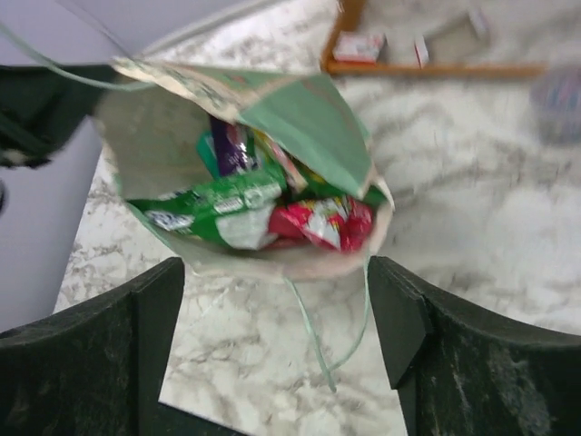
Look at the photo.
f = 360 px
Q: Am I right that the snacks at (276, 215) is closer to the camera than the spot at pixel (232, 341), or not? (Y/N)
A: Y
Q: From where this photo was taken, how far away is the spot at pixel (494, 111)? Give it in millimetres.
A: Around 401 mm.
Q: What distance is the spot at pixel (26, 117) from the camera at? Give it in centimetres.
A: About 24.9 cm from the camera.
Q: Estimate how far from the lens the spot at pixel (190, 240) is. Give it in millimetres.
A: The camera is 305 mm from the spot at pixel (190, 240).
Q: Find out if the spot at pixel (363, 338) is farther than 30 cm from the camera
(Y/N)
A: Y
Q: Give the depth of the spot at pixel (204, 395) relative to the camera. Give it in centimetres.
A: Somewhere near 48.7 cm.
